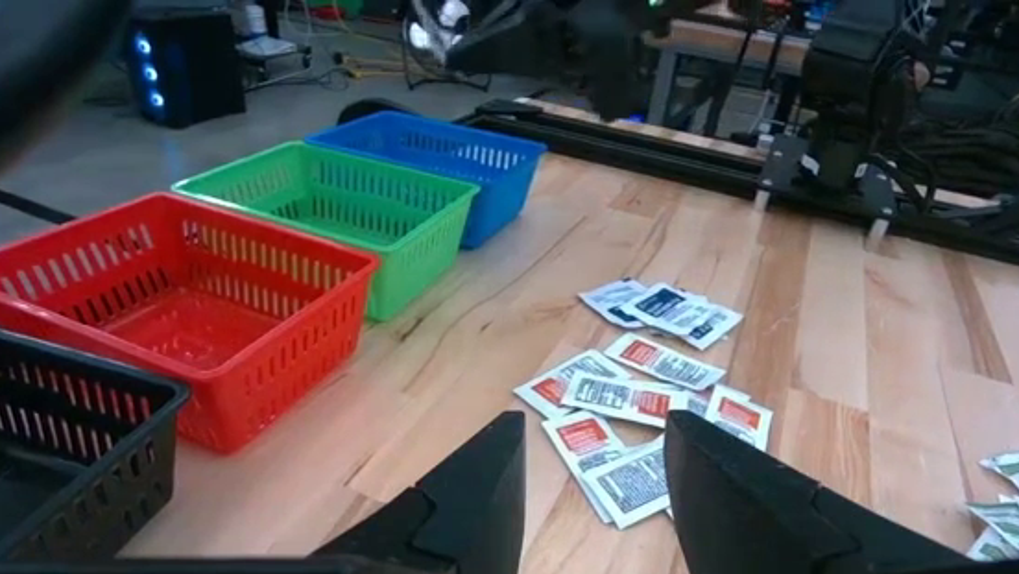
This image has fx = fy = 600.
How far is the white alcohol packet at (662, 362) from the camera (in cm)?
34.4
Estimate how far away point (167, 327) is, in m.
0.325
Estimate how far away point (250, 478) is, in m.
0.250
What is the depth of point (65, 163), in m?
2.616
